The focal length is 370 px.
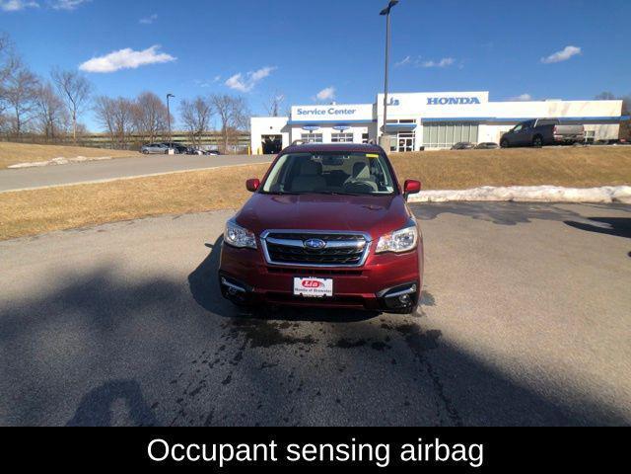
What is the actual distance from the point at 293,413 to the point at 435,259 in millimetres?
4176

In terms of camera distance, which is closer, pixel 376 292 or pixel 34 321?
pixel 376 292

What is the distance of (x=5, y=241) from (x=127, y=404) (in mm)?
6950

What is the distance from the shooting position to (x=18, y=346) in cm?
329

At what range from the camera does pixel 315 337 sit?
3.43m

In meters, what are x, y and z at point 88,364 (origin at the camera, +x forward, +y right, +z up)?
(2.99, -1.86, -1.04)

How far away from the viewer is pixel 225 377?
2.81 metres

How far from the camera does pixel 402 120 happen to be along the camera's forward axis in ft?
162

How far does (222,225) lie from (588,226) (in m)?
8.38

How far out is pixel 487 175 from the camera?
15828 mm

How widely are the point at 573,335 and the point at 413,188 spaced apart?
2.27m

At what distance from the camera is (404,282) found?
3117mm

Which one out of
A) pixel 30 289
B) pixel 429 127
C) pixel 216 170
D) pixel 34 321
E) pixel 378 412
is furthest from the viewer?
pixel 429 127

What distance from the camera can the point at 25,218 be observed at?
9109mm

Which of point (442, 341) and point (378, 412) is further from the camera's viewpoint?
point (442, 341)

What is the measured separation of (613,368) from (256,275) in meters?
2.98

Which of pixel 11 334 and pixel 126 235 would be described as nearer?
pixel 11 334

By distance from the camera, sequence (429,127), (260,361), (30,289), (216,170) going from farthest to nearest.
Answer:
(429,127) > (216,170) > (30,289) > (260,361)

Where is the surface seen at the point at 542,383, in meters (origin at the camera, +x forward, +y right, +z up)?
(2.72, 1.69, -1.09)

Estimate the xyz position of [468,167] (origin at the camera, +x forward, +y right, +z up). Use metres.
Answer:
(16.97, 7.12, 3.23)

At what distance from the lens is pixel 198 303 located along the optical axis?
13.7 feet

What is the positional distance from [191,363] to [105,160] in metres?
30.0

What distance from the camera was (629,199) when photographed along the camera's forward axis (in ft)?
38.7
